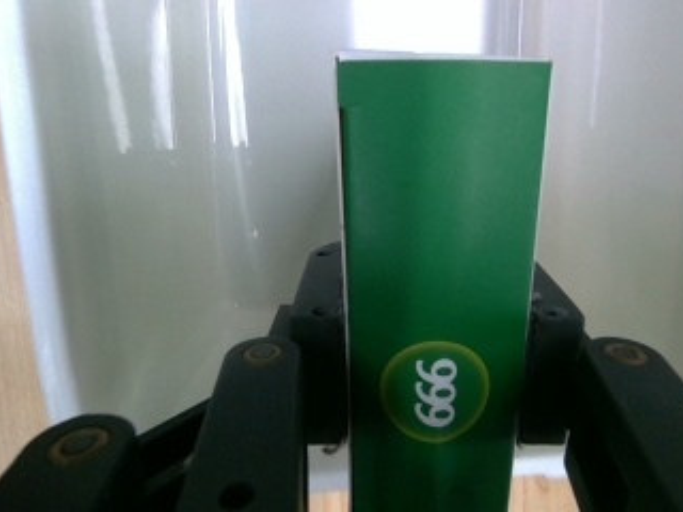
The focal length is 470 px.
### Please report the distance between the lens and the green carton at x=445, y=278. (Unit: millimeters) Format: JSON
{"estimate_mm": 67}

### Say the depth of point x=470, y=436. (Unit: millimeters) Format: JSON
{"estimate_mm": 74}

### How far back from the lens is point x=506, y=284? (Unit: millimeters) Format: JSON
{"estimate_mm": 67}

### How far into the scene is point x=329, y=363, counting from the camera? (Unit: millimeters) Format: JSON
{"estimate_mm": 81}

